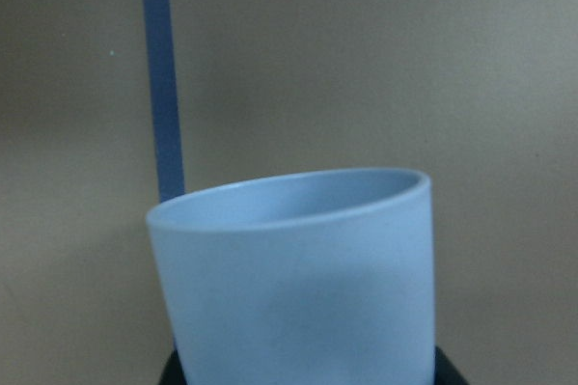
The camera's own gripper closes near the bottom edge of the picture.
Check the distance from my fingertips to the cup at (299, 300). about 0.057 meters
